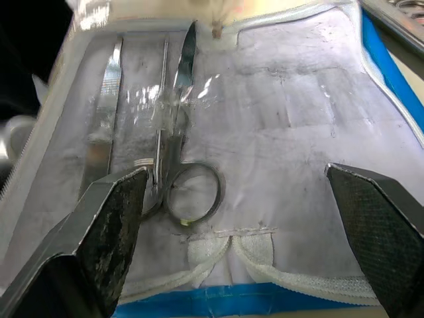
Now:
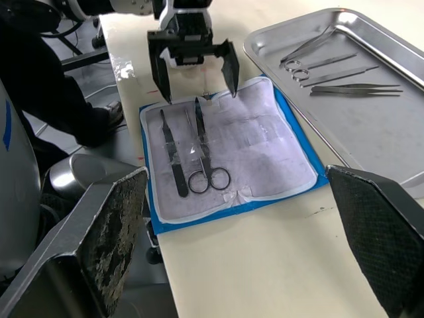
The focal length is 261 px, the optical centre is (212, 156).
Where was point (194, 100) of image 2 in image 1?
[188, 28]
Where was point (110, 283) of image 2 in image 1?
on the gripper
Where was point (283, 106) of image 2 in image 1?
[380, 56]
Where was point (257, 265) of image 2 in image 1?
out of view
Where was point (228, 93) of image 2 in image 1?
[260, 23]
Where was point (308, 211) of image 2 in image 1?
out of view
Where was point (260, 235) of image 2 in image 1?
out of view
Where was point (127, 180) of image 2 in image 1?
on the gripper
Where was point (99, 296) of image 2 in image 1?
on the gripper
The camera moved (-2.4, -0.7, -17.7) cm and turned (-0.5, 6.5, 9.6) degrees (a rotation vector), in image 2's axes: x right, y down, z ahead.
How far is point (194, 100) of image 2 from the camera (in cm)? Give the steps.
In image 1: (188, 28)
Lens distortion: small
With the camera's turn undone = (188, 28) rotated by (0.5, -6.5, -9.6) degrees = (136, 31)
Disparity in y = 31 − 100 = -69 px
Pixels from centre = 31 − 156 = -125 px
Depth = (focal length × move down − pixels from centre × move ahead) / disparity = (261 × (-0.7) − (-125) × (-17.7)) / (-69) = (-182.7 − 2212.5) / (-69) = -2395.2 / (-69) = 34.7 cm
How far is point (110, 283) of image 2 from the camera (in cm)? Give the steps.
In image 1: it moves with the camera, so can't triangulate
Estimated depth ≈ 6.6 cm
